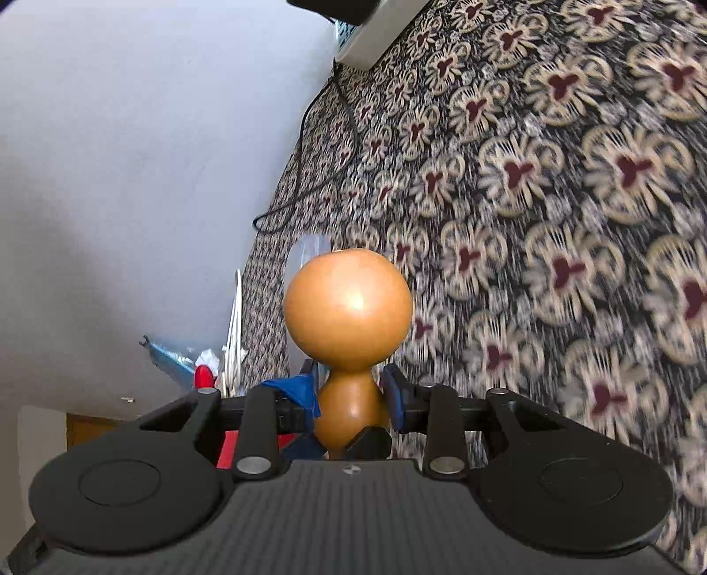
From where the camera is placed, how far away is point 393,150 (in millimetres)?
238

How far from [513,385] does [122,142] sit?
559mm

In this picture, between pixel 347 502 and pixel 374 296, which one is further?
pixel 374 296

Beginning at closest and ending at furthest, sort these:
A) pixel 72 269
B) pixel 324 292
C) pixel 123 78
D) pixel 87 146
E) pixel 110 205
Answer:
pixel 324 292 → pixel 123 78 → pixel 87 146 → pixel 110 205 → pixel 72 269

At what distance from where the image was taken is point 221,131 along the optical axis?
421 mm

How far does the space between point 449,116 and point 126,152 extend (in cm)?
47.5

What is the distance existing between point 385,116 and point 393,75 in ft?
0.14

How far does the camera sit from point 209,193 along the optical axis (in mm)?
511

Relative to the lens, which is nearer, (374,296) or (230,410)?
(230,410)

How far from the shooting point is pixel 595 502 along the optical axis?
38 millimetres

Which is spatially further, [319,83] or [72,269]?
[72,269]

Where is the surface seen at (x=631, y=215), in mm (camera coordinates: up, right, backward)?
(30, 109, -93)

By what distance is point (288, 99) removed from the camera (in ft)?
1.33

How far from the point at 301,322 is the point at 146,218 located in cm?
55.5

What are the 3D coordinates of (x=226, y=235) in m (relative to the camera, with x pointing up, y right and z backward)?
(0.107, -0.241, -0.600)

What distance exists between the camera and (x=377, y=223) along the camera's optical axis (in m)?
0.25

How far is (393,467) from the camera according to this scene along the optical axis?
0.190 ft

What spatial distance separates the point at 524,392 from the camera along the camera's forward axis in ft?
0.43

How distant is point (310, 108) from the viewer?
0.41 m

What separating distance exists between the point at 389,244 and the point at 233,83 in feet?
1.10

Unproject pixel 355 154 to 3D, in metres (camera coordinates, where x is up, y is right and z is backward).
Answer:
(0.127, 0.003, -0.293)

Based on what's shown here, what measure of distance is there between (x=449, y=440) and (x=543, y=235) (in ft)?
0.36

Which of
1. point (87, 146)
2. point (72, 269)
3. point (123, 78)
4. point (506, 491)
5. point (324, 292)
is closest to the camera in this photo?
point (506, 491)
